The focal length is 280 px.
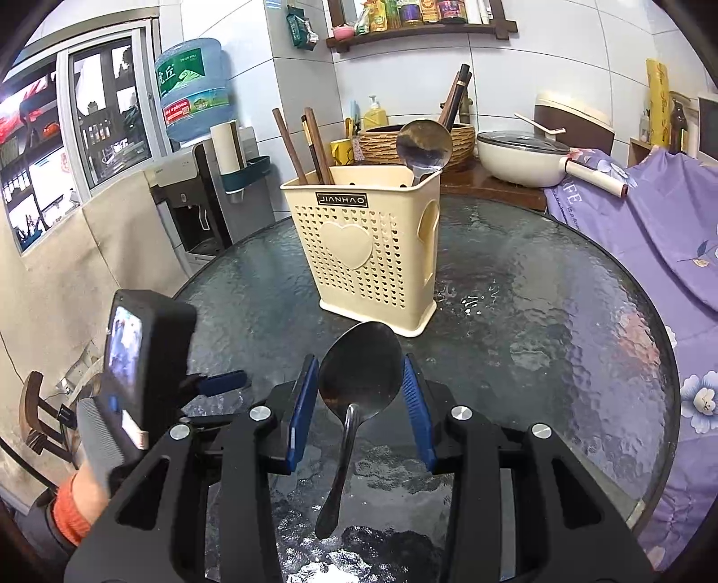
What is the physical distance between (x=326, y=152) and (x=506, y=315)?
39.53 inches

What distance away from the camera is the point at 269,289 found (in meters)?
0.397

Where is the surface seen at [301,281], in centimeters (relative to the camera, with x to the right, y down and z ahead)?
(-8.4, -1.2, 40.1)

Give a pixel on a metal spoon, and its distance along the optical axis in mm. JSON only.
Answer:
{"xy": [359, 368], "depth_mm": 126}

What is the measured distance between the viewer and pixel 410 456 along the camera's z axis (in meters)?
0.181

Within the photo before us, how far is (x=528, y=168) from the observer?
551mm

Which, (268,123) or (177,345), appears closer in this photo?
(177,345)

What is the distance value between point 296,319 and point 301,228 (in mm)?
116

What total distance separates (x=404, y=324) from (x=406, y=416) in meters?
0.097

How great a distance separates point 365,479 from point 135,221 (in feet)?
3.745

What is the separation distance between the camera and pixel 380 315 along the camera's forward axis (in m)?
0.289

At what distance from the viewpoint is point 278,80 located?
27.91 inches

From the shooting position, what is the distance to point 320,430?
21.1cm

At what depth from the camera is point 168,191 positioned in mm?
824

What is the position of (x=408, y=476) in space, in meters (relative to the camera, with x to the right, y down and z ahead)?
(0.037, 0.139, 0.168)

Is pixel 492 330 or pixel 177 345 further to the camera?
pixel 492 330

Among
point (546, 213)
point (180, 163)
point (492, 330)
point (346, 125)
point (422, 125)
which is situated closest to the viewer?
point (422, 125)

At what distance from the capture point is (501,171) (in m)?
0.617
